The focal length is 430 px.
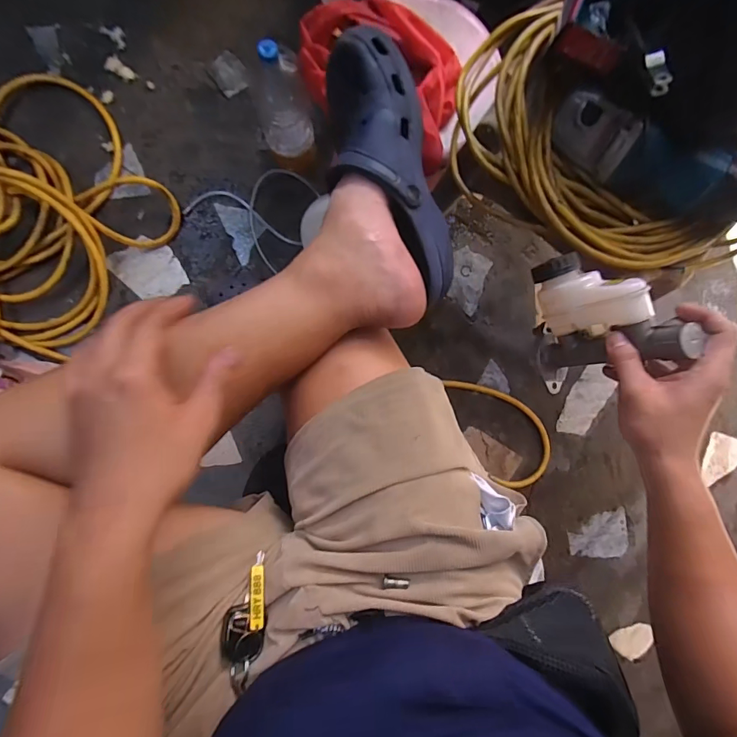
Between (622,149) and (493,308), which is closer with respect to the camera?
(622,149)

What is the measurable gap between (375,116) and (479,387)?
0.68 m

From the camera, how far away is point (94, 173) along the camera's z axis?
3.175 ft

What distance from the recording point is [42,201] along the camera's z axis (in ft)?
2.92

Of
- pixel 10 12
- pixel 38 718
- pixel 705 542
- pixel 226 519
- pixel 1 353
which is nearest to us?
pixel 38 718

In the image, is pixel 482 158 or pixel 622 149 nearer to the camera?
pixel 622 149

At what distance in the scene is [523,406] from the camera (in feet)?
3.20

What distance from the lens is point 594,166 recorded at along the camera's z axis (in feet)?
1.85

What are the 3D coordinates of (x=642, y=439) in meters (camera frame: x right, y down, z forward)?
(0.247, 0.064, 0.375)

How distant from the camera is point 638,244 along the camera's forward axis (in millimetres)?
576

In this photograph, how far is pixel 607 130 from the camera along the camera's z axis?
0.53m

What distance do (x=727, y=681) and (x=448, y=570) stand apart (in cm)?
22.6

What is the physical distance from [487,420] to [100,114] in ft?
3.59

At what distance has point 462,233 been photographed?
102.3 cm

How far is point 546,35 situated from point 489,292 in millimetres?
524

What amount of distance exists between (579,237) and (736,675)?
48.2 centimetres

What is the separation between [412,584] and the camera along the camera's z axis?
37.4cm

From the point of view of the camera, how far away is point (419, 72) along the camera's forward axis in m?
0.69

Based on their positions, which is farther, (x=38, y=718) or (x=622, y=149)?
(x=622, y=149)

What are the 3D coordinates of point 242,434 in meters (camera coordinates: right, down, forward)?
(-0.278, 0.148, 0.963)

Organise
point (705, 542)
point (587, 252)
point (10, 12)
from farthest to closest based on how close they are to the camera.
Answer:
point (10, 12) > point (587, 252) > point (705, 542)

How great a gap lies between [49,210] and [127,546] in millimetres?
907

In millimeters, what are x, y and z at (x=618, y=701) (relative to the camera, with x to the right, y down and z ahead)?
(198, 263, 324)
